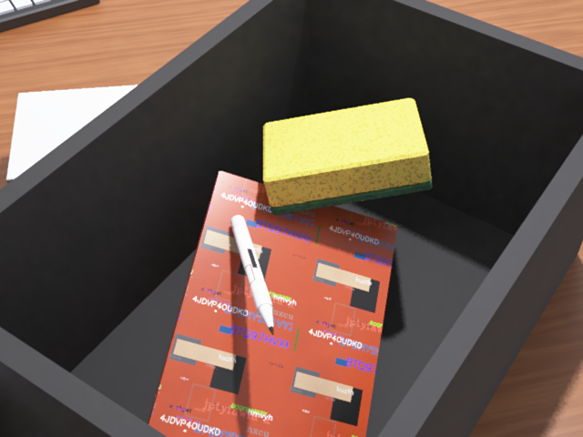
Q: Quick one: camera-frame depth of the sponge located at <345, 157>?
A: 55.8 cm
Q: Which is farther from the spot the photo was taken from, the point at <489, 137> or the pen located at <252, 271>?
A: The point at <489, 137>
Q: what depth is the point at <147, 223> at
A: 58.9 cm
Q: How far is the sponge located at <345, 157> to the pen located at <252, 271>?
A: 10.4 cm
